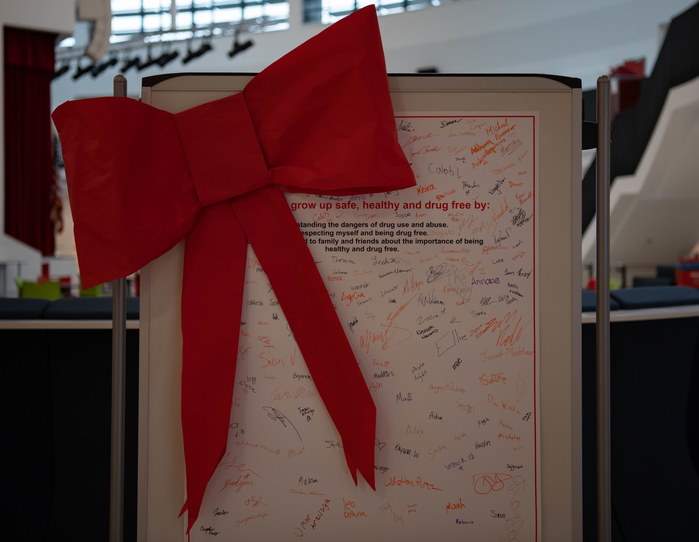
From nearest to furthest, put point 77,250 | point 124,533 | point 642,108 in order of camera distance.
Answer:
point 77,250, point 124,533, point 642,108

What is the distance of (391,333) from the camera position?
1.47 m

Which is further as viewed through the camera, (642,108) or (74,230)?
(642,108)

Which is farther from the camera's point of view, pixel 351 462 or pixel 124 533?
pixel 124 533

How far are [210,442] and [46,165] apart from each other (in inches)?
306

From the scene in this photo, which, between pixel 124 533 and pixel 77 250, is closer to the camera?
pixel 77 250

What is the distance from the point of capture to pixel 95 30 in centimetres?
685

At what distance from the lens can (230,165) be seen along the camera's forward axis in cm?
140

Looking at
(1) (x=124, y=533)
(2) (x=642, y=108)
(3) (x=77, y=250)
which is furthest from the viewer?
(2) (x=642, y=108)

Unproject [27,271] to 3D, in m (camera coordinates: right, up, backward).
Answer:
(-4.75, -0.01, -7.31)

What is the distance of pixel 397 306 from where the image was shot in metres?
1.47

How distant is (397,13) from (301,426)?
11.9 m

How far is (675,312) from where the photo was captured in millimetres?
2182

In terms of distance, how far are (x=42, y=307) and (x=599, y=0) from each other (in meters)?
11.1

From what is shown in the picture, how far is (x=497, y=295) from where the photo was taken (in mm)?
1488

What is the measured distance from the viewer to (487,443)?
1488mm

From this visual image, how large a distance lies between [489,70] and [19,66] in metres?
8.65

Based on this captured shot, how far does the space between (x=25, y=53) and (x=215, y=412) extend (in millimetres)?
7561

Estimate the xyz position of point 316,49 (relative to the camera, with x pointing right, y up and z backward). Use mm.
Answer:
(-90, 613, -1372)

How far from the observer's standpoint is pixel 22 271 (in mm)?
7207

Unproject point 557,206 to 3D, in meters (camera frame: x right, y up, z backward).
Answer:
(0.63, 0.19, -1.49)

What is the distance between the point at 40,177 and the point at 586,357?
26.2 ft

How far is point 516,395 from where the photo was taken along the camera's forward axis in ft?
4.90
